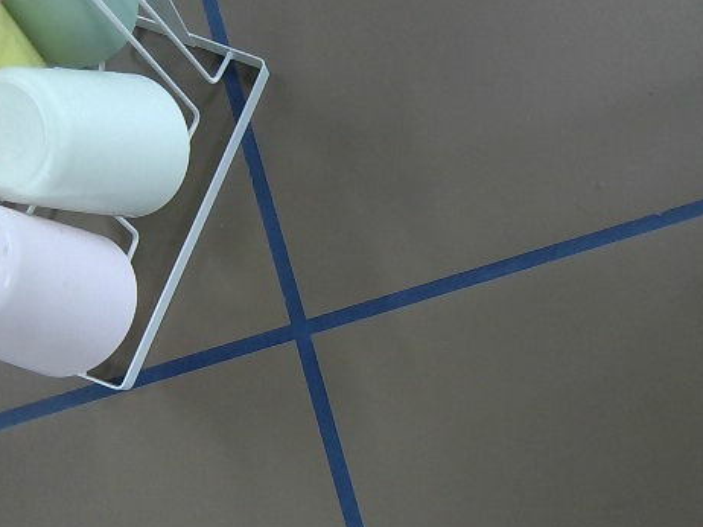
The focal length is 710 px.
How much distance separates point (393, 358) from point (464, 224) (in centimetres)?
9.6

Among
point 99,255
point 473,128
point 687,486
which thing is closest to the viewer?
point 99,255

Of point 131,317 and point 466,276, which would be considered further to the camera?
point 466,276

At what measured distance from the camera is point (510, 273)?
43.6cm

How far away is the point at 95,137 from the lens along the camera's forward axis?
0.320m

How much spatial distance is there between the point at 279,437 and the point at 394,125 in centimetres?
21.1

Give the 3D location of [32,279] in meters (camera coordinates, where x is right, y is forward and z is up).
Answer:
(-0.132, 0.299, -0.007)

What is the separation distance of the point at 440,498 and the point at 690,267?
0.207m

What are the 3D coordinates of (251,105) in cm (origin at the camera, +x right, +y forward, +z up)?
(-6.5, 47.0, 10.3)

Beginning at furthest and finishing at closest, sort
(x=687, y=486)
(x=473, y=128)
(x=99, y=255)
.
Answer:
1. (x=473, y=128)
2. (x=687, y=486)
3. (x=99, y=255)

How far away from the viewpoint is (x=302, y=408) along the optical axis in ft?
1.405

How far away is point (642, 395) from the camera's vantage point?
0.413m

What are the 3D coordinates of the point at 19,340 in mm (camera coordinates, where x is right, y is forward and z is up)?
(-143, 309, -33)

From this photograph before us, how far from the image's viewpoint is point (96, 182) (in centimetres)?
32.8

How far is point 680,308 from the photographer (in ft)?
1.385

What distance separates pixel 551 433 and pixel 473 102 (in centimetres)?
21.4

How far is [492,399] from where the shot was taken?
42.0cm

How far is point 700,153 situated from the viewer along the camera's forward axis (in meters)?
0.442

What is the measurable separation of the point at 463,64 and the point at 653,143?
132 mm

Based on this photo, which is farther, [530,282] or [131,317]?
[530,282]

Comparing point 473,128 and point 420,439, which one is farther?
point 473,128

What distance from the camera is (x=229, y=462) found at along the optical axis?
1.394ft

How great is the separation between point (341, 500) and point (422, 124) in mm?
240
